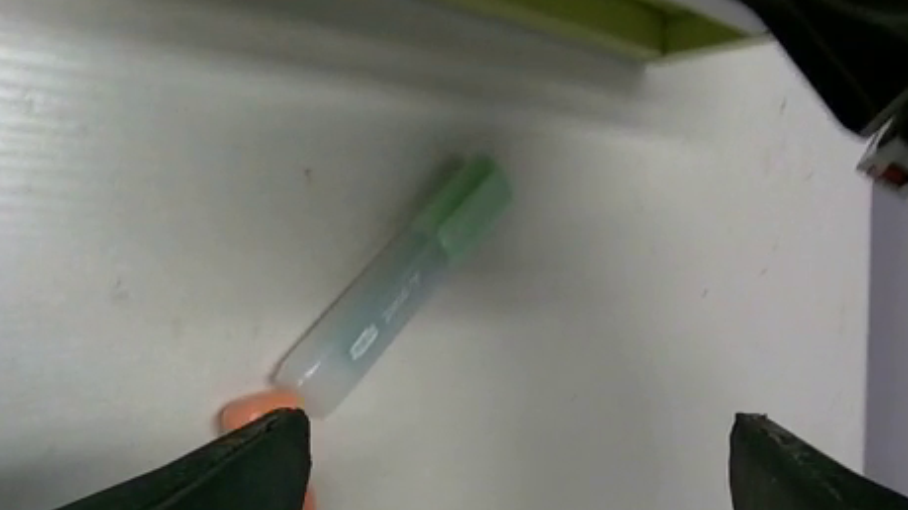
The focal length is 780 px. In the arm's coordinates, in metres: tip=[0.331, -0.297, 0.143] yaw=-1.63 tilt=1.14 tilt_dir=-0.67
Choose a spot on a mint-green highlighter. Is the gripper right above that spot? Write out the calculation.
Mint-green highlighter: at (363, 323)
Where the gripper would land: (192, 384)
Offset right in the image: about 0.051 m
Offset up in the image: about 0.018 m
Image right, in the arm's axes = (cos(yaw), sin(yaw)) = (cos(-1.63), sin(-1.63)) = (-0.059, -0.998)
Image up, in the arm's axes = (-sin(yaw), cos(yaw)) = (0.998, -0.059)
Move = offset right * image right + offset up * image up = 0.051 * (-0.059, -0.998) + 0.018 * (0.998, -0.059) = (0.015, -0.052) m
Target = tip + move = (0.331, -0.297) + (0.015, -0.052) = (0.346, -0.349) m
Distance to move = sqrt(0.015^2 + (-0.052)^2) = 0.054 m
Lined up (within 0.02 m)? 0.054 >= 0.02, so no
